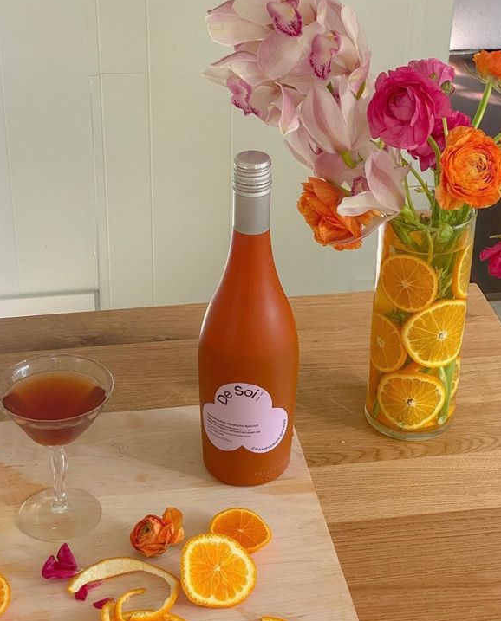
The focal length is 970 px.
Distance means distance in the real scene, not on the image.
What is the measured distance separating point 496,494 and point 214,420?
328 millimetres

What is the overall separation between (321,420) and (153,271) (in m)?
1.26

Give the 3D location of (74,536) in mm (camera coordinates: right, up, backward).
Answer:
(-181, -233, -997)

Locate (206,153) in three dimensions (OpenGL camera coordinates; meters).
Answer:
(-0.10, 0.36, -2.24)

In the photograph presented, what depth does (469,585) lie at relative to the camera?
961 mm

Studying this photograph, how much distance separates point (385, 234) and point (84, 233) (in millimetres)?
1343

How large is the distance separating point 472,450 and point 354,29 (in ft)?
1.70

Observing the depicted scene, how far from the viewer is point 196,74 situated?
7.01 ft

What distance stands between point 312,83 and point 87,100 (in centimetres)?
130

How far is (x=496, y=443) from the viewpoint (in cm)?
115

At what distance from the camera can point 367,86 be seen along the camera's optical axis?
960mm

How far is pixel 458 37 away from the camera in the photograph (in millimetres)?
4607

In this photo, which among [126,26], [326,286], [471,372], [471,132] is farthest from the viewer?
[326,286]

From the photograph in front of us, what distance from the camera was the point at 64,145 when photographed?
2.18 m

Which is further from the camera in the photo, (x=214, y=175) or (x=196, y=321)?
(x=214, y=175)

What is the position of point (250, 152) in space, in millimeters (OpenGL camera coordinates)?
(0, 150, -915)

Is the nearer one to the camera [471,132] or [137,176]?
[471,132]

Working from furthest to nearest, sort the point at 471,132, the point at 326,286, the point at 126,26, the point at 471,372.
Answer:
the point at 326,286 → the point at 126,26 → the point at 471,372 → the point at 471,132

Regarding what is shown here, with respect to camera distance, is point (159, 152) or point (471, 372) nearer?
point (471, 372)

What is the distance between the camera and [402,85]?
2.87 ft

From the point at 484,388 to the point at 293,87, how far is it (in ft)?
1.69

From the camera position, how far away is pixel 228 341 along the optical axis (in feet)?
3.24

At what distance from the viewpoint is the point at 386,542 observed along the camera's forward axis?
101cm
